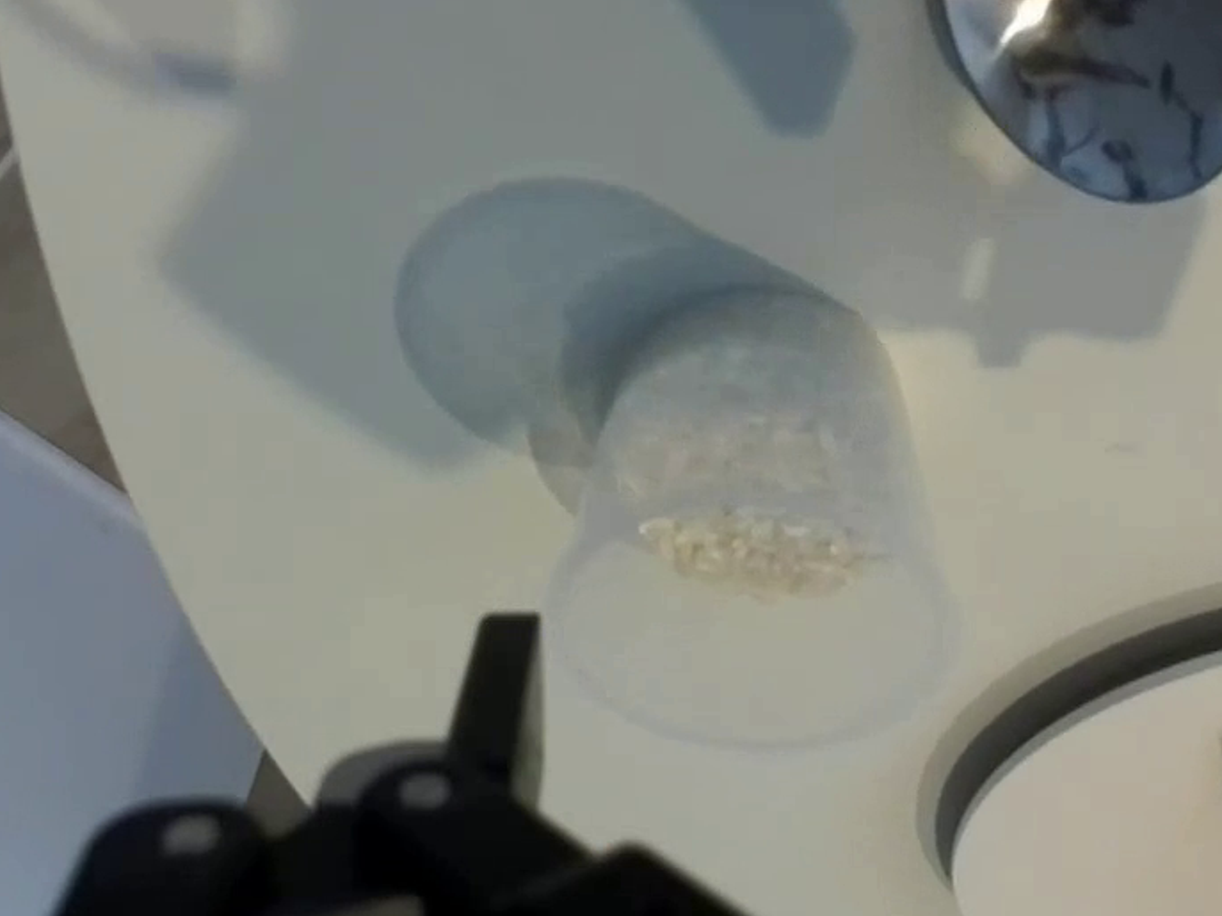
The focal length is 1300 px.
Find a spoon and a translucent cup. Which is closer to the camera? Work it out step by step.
Spoon: pixel (1089, 2), depth: about 19.4 cm
Translucent cup: pixel (694, 648), depth: about 23.3 cm
Depths: 19.4 < 23.3
Closer: spoon
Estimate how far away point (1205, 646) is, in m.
0.305
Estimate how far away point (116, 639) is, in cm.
133.9
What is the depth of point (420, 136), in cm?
23.5
